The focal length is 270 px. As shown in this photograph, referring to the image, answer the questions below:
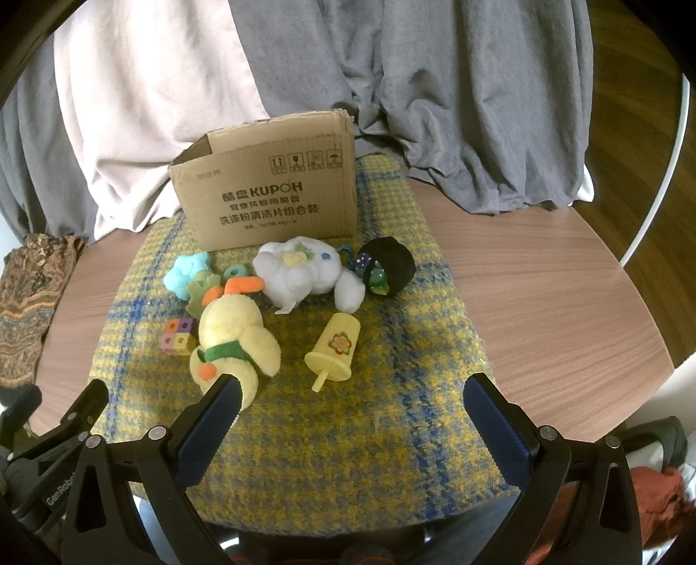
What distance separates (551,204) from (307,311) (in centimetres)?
50.1

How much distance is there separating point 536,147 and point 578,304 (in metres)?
0.328

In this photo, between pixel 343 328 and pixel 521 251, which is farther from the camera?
pixel 521 251

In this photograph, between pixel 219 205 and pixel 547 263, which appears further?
pixel 547 263

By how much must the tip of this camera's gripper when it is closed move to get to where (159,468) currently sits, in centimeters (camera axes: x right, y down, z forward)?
(-5.2, 0.8, -8.3)

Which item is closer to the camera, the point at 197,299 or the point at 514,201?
the point at 197,299

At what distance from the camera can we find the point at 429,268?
320 millimetres

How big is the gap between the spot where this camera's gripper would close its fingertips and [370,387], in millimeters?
115

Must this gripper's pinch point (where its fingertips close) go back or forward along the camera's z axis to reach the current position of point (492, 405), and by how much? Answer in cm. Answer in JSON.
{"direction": "back", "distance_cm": 5.0}

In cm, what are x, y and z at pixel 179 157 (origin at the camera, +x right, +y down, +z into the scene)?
(-23.1, -19.1, 27.1)

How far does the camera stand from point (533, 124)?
0.352m

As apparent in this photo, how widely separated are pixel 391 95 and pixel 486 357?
415mm

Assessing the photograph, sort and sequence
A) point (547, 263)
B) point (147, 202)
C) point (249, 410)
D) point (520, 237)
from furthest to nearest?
point (147, 202) → point (520, 237) → point (547, 263) → point (249, 410)

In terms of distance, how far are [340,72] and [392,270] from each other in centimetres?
38.0

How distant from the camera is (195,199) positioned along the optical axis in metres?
0.285

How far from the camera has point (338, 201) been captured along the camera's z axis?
1.031 ft

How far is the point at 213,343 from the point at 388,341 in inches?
6.50

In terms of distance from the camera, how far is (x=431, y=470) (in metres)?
0.183

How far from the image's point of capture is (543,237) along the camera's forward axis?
0.372 metres

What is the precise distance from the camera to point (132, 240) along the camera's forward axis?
16.93 inches

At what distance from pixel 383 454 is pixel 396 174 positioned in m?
0.477

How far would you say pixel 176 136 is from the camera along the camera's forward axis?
1.282 ft

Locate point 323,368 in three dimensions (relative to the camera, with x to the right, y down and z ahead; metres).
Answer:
(-0.024, 0.062, 0.229)

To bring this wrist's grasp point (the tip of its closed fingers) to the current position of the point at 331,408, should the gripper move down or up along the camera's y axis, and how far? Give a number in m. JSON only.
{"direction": "down", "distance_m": 0.061}

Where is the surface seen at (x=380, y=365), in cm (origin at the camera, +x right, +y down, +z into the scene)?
(2.8, 6.3, 24.6)

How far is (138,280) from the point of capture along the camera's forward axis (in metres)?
0.342

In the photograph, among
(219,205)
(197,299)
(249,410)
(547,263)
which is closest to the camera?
(249,410)
